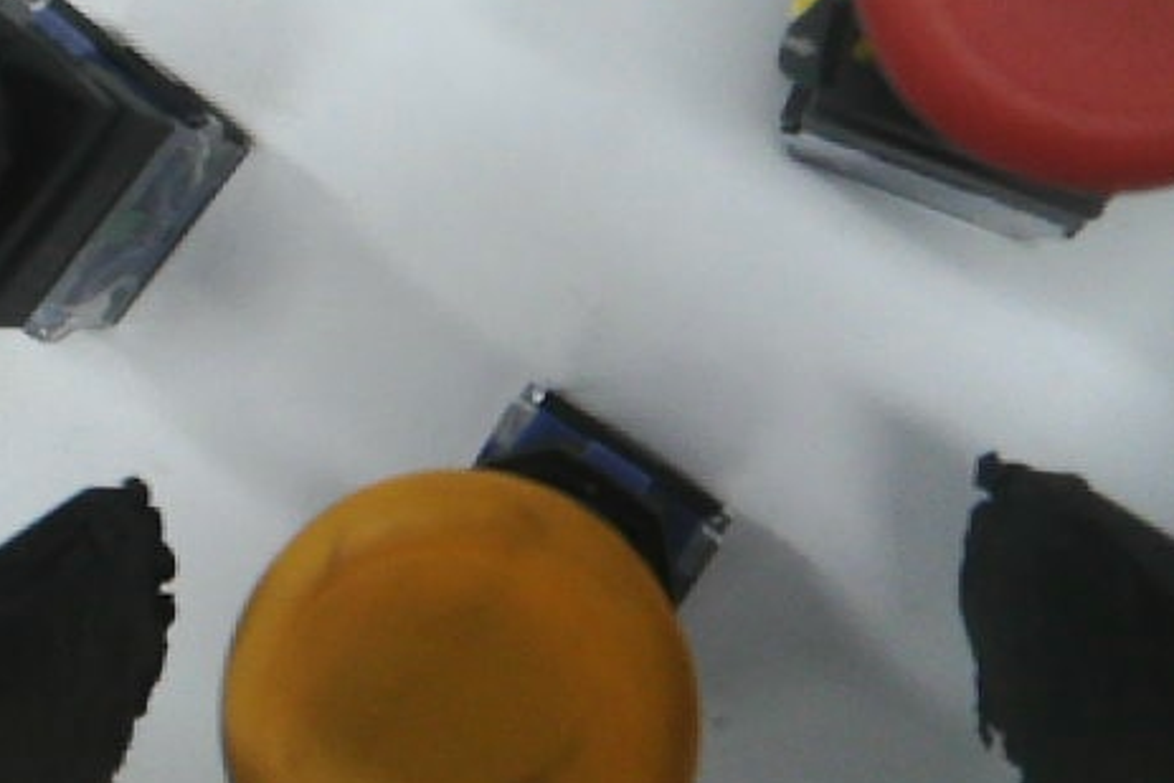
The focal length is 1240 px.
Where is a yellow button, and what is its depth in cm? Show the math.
Position in the image: (462, 710)
Opposite edges: (234, 637), (699, 697)
Apparent size = √((699 − 234)² + (697 − 637)²) = 469 px
Actual size ≈ 3.7 cm
Depth = focal length × actual size ÷ apparent size = 1240 × 3.7 ÷ 469 = 9.8 cm
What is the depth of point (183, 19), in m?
0.18
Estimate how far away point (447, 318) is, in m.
0.17
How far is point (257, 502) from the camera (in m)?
0.17
